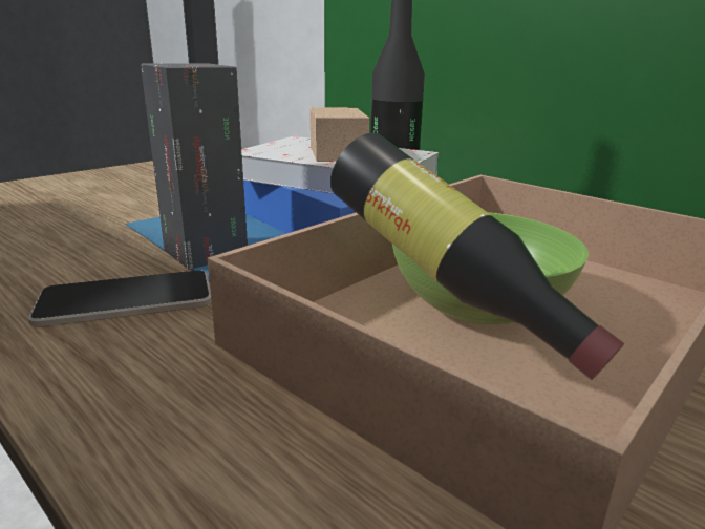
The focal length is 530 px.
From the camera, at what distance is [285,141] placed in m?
0.76

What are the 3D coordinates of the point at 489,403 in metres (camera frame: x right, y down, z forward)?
(0.066, 0.067, 0.257)

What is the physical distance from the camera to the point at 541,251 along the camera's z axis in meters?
0.52

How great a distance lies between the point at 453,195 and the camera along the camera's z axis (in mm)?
369

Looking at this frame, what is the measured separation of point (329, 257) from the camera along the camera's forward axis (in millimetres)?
497

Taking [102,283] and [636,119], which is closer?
[102,283]

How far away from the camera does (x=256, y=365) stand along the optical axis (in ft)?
1.30

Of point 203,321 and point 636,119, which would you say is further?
point 636,119

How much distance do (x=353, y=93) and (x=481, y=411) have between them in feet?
3.67

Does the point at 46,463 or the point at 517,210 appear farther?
the point at 517,210

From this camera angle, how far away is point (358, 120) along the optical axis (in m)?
0.63

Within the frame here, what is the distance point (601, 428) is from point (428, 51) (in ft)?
3.06

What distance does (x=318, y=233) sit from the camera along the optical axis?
1.564ft

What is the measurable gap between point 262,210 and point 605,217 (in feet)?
1.36

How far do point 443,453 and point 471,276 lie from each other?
0.370 feet

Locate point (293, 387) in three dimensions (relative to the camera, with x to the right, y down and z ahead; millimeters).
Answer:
(-41, 86, 371)

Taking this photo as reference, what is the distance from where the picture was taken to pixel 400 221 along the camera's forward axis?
37.3 cm
